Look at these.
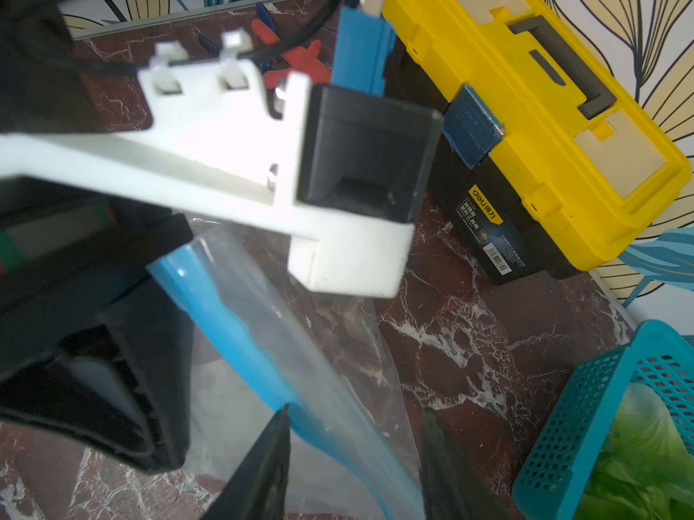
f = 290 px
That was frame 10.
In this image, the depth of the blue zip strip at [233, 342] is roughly 8.3 cm.
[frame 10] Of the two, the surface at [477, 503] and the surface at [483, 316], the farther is the surface at [483, 316].
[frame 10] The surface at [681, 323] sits 41.6 cm from the camera.
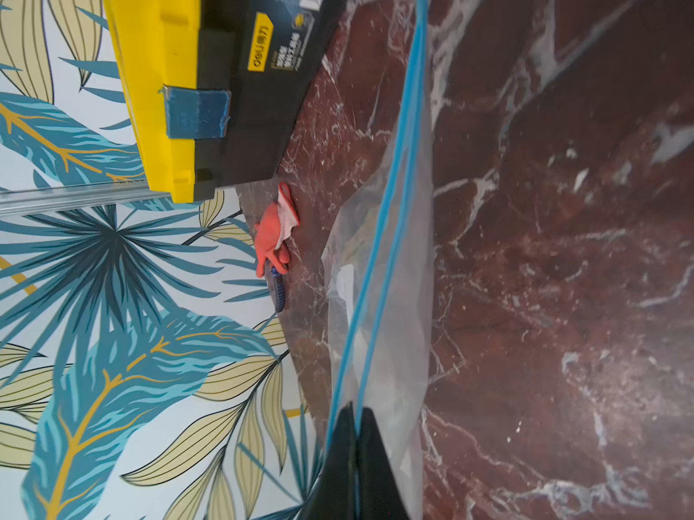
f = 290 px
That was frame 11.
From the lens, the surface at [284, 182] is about 47.6 cm away.
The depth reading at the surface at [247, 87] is 30.2 cm.
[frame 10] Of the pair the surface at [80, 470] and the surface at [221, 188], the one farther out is the surface at [80, 470].
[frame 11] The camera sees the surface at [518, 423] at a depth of 22.4 cm.
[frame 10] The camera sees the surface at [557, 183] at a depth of 27.1 cm.
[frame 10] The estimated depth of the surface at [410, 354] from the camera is 35.6 cm.
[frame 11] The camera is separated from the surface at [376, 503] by 6.1 cm.
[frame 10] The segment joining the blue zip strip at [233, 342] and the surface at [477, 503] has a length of 6.8 cm.
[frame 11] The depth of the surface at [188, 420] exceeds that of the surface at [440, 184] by 38.4 cm.
